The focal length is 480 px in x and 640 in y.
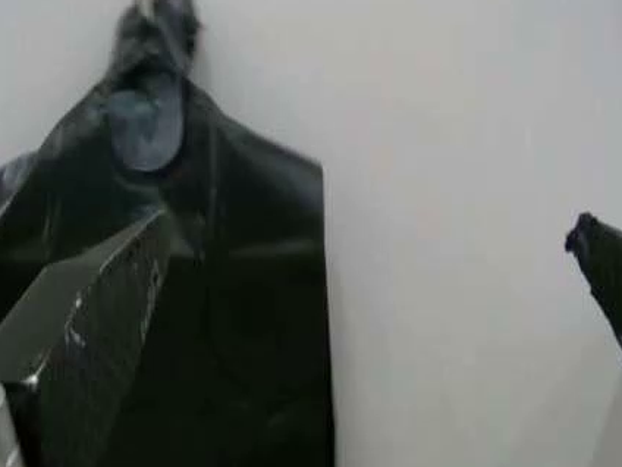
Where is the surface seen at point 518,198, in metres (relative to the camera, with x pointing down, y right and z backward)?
(-0.025, 0.196, -0.447)

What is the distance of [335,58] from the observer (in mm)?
435

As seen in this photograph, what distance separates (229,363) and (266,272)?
6.5 cm

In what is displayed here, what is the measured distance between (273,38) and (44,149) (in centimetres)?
20.9

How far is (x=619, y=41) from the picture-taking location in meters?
0.432

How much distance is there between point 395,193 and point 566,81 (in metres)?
0.178

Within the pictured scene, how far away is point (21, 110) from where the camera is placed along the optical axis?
0.441 meters

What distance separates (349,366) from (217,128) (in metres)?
0.209

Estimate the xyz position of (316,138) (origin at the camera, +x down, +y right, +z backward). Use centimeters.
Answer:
(-6.6, 0.4, -44.2)

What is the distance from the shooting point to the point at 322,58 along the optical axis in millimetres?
435

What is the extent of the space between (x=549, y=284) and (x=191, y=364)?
0.337 meters

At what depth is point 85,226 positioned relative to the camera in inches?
16.08

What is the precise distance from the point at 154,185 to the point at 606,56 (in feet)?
1.375

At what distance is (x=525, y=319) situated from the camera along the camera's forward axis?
0.458m

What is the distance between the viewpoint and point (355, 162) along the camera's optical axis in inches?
17.50

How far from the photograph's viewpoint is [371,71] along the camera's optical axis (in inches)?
17.19

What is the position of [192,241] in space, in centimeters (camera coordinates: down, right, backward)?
(0.5, -9.8, -39.5)

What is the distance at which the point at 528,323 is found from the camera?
0.459 meters
